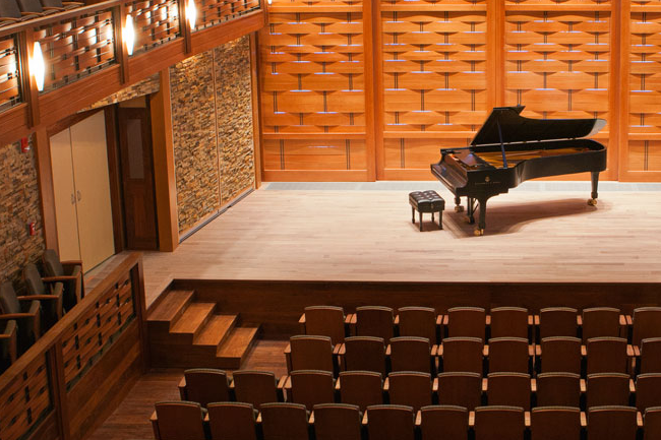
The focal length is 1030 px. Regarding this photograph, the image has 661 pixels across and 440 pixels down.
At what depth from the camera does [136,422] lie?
11.8 m

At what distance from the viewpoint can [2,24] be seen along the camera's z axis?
11333 mm

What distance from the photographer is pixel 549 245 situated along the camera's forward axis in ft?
45.2

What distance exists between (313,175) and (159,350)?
18.3ft

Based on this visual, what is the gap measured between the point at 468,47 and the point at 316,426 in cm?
920

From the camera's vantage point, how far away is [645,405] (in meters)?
9.67

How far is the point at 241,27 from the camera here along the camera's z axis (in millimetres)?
15927

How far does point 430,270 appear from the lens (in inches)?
520

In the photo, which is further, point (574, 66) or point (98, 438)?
point (574, 66)

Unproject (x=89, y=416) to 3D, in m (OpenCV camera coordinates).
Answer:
(-2.46, 2.02, 11.57)

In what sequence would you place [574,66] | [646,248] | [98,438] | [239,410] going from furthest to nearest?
[574,66], [646,248], [98,438], [239,410]

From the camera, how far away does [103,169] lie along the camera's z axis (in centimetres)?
1461

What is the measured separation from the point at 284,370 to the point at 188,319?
1.37m

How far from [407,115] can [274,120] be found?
2228 millimetres

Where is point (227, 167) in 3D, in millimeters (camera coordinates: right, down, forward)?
(-1580, -851, 16608)

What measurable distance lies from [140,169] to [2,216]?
3.42 m

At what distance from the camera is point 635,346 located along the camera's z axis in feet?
36.5

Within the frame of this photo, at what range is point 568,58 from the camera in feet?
55.1

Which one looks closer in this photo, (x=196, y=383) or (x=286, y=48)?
(x=196, y=383)

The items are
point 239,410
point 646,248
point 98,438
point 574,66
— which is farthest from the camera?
point 574,66

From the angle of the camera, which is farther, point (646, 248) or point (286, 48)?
point (286, 48)

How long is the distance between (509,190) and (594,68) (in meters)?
3.66

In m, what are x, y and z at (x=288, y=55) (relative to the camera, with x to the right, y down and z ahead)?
(-0.69, -2.76, 17.37)
